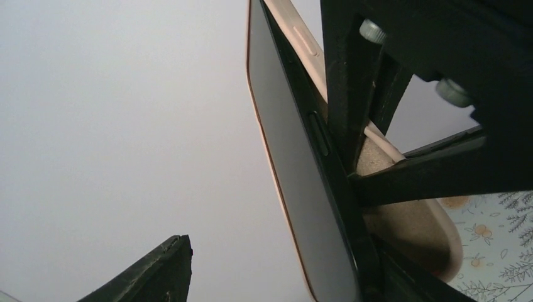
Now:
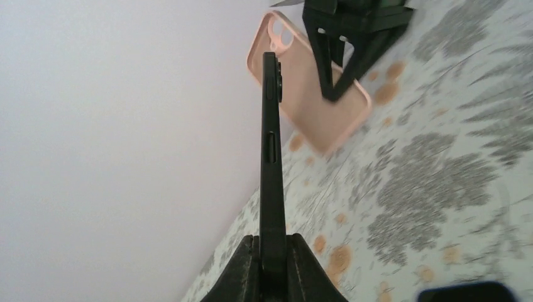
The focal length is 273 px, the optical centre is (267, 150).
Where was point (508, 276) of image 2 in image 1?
out of view
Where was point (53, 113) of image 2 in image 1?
[190, 120]
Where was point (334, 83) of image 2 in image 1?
moved
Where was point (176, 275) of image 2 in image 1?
out of view
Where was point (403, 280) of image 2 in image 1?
out of view
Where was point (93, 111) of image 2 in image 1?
[226, 122]
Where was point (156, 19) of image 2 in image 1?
[310, 29]
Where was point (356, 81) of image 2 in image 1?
moved
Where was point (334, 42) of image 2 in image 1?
moved
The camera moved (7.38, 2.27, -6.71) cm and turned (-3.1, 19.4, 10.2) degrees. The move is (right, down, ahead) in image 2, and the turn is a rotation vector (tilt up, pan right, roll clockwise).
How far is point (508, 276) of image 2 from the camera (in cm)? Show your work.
Same point in image 1: out of view, so can't triangulate
Depth by eye ≈ 20.5 cm
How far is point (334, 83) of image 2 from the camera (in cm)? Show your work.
Same point in image 1: it moved, so can't triangulate
Depth by eye ≈ 24.9 cm
